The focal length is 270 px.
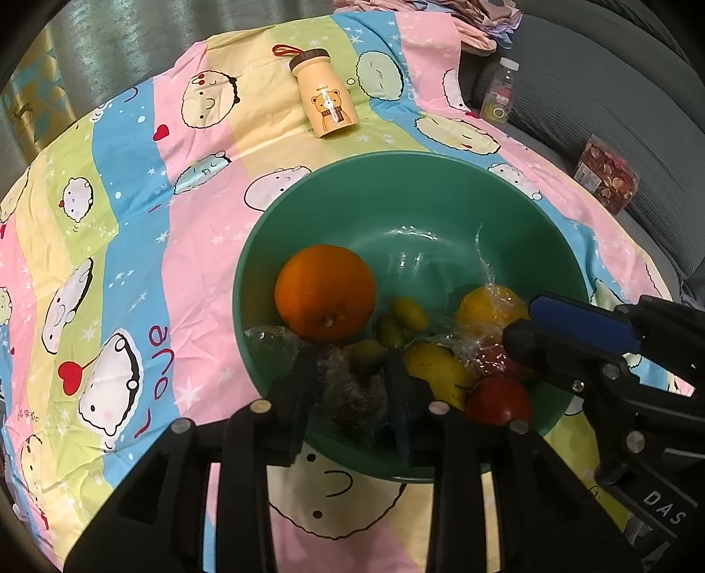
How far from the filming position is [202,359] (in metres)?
0.187

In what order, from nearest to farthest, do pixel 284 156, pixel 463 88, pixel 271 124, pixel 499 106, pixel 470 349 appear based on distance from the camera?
1. pixel 470 349
2. pixel 284 156
3. pixel 271 124
4. pixel 499 106
5. pixel 463 88

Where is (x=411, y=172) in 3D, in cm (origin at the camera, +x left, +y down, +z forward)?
(-4.5, -9.0, 19.2)

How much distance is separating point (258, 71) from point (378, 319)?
408mm

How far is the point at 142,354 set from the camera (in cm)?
19.1

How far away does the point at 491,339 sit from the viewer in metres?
0.133

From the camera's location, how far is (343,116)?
1.060ft

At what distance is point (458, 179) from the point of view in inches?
7.37

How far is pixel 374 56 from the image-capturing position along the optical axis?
14.05 inches

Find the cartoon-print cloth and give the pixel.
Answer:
(132,247)

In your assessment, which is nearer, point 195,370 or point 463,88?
point 195,370

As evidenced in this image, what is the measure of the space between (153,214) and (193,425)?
376 mm

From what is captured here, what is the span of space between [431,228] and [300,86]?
0.300 m

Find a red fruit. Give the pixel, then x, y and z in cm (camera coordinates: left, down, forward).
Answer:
(500, 399), at (-6.6, 5.0, 10.0)

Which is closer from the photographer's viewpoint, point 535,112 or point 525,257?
point 525,257

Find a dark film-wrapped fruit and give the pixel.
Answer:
(357,397)

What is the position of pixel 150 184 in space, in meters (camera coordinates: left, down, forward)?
(0.324, -0.165, 0.315)

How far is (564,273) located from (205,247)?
1.026ft

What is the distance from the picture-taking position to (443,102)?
0.452 meters

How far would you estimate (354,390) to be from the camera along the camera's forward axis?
13.3 centimetres
